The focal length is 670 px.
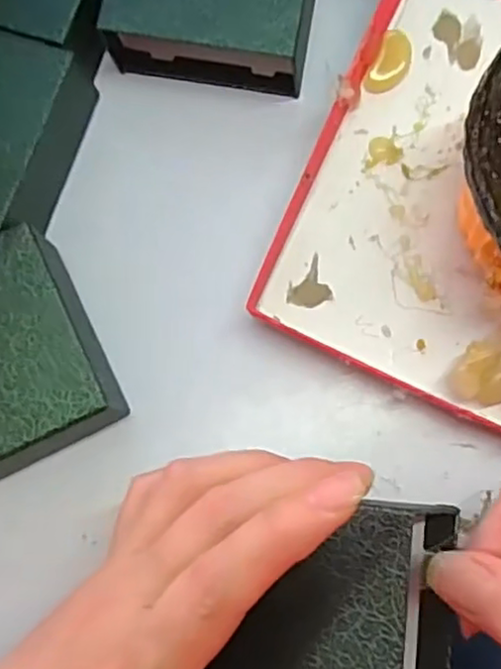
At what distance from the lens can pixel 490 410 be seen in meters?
0.30

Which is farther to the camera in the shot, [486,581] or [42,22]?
[42,22]

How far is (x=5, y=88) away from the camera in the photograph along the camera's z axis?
12.57 inches

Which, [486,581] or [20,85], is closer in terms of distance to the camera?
[486,581]

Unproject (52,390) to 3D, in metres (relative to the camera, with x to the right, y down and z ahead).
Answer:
(-0.081, 0.024, 0.293)

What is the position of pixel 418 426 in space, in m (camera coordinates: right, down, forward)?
(0.079, 0.043, 0.305)

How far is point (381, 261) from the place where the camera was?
1.040ft

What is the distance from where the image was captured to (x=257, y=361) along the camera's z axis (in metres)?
0.32

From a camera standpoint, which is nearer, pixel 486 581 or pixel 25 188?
pixel 486 581

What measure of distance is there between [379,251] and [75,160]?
0.16m

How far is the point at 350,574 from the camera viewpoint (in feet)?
0.65

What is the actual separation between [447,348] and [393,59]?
0.460 feet

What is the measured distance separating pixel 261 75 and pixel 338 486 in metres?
0.24

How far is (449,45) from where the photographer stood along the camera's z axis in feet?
1.06

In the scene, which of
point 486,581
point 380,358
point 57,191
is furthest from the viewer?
point 57,191

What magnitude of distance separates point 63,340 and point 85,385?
2.1cm

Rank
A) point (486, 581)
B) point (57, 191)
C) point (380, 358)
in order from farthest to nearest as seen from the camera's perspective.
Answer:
1. point (57, 191)
2. point (380, 358)
3. point (486, 581)

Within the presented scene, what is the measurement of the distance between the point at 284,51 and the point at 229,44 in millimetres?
26

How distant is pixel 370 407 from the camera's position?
1.013ft

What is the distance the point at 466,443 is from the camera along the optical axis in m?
0.30

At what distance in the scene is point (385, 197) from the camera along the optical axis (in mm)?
320

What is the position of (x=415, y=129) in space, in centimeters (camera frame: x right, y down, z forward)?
(8.0, -9.9, 32.1)
